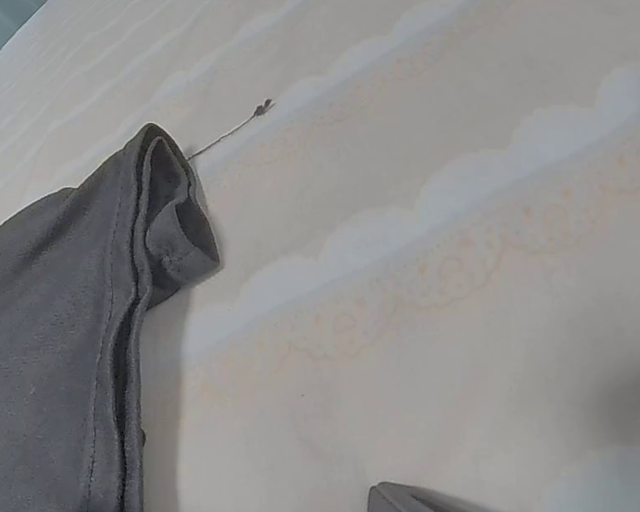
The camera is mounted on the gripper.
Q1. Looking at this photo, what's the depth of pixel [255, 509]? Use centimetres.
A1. 8.9 cm.

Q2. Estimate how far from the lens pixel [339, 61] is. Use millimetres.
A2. 163 mm.

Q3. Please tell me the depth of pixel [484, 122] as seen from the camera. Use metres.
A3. 0.121 m.

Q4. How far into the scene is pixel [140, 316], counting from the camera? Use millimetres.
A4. 121 mm.

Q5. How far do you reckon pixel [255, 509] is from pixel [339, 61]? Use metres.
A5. 0.151 m.

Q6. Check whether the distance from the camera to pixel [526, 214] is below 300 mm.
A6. Yes.

